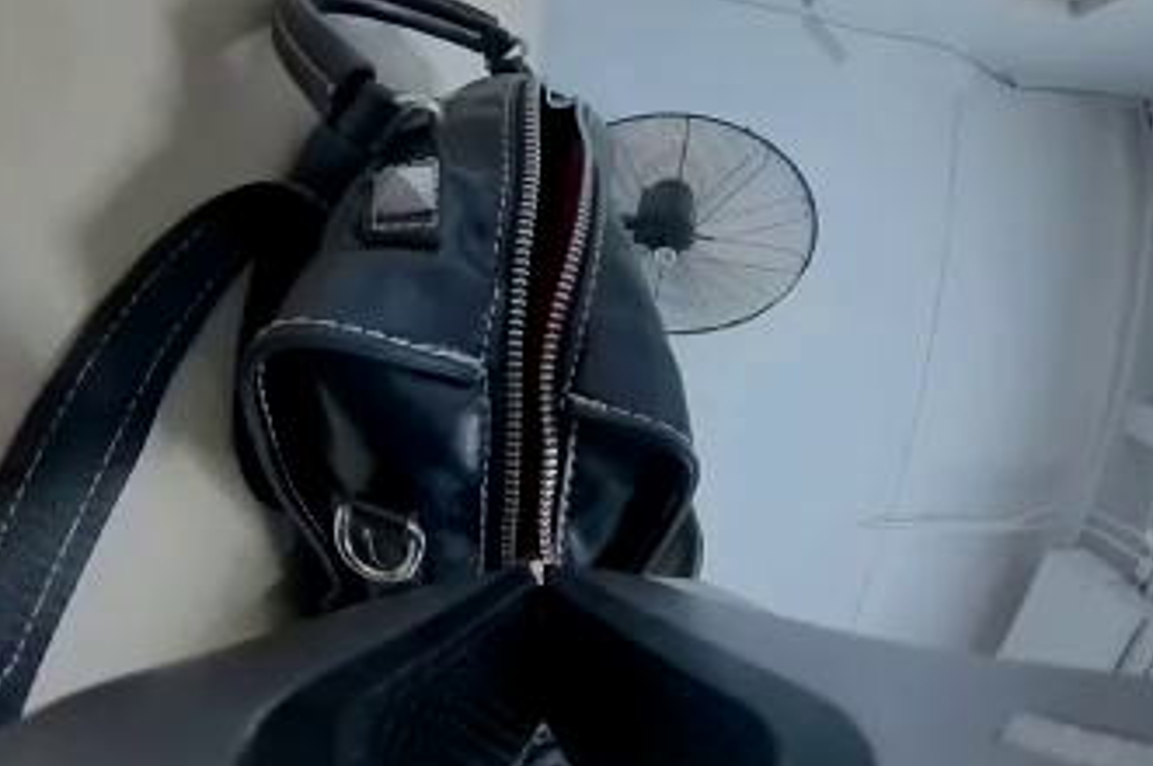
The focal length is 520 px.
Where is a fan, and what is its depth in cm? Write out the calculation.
Position in the image: (719, 214)
Opposite edges: (675, 115), (760, 310)
Size in pixels = √((760 - 675)² + (310 - 115)²) = 213 px
Actual size ≈ 55.1 cm
Distance = focal length × actual size / size in pixels = 520 × 55.1 / 213 = 134.5 cm
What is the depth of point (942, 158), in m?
1.458
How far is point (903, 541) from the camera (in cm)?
167.8
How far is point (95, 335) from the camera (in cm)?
9.9
